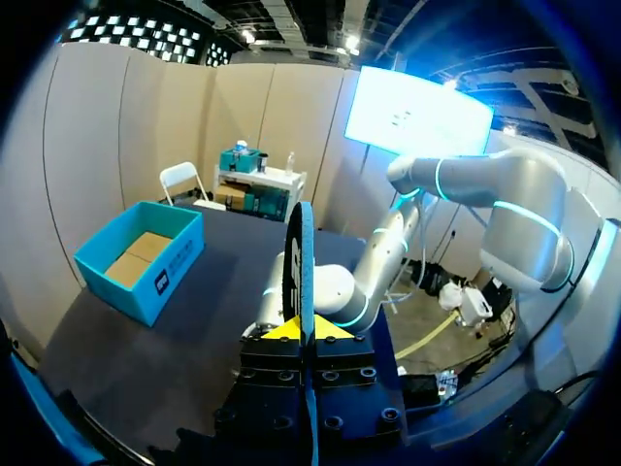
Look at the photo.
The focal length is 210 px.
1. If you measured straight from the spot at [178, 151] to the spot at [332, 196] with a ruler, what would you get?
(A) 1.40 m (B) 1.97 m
(B) 1.97 m
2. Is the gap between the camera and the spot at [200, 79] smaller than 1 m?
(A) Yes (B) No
(B) No
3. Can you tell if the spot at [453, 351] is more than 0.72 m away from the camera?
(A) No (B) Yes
(B) Yes
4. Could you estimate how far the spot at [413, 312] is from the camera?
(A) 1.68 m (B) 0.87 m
(A) 1.68 m
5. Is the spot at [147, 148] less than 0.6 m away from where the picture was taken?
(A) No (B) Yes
(A) No
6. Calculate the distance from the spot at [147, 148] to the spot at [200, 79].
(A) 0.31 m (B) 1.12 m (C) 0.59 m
(B) 1.12 m
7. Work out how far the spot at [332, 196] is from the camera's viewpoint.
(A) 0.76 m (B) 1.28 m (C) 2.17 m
(C) 2.17 m
